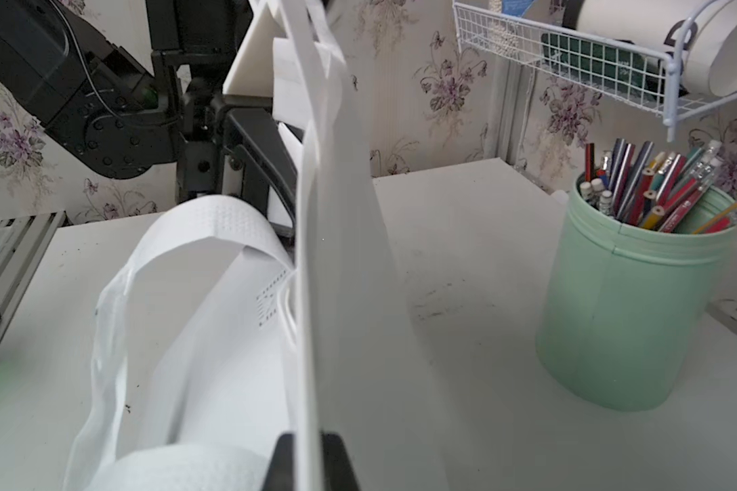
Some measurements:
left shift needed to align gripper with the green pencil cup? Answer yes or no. No.
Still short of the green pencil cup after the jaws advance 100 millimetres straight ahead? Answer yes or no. Yes.
